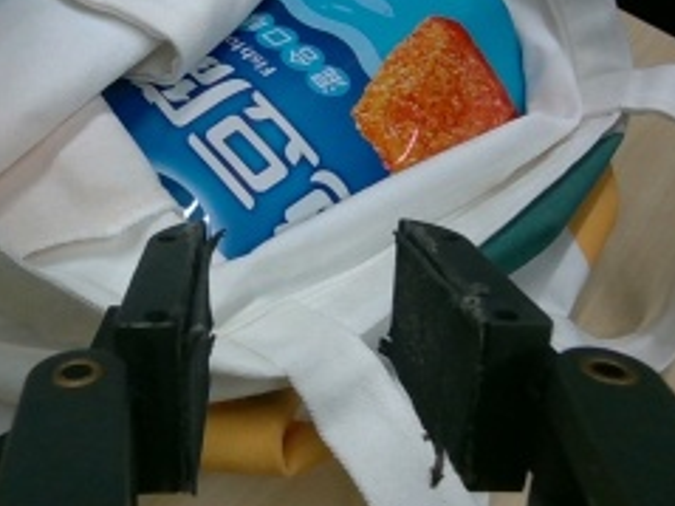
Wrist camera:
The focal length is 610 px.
From the camera, how far is the spot at [441, 196]? Answer: About 217 millimetres
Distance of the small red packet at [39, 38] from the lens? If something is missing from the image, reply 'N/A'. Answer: N/A
The spot at [509, 295] is how far from the spot at [32, 148]? Answer: About 162 millimetres
Where in the image can you see a blue packet? If something is missing from the image, reply 'N/A'. Answer: [320, 100]
